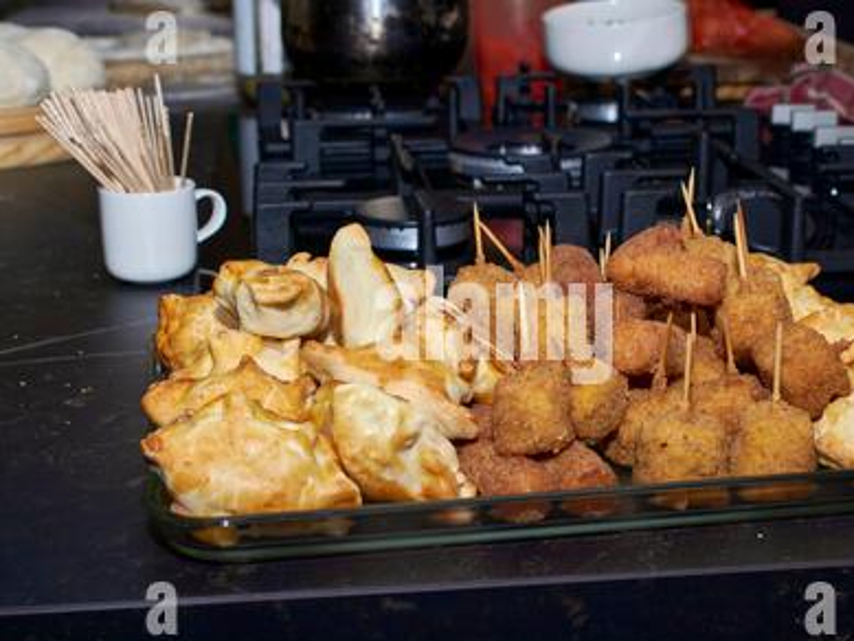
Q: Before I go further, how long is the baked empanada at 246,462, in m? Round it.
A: 0.1
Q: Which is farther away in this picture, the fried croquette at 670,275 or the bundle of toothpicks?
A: bundle of toothpicks
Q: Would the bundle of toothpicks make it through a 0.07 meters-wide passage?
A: No
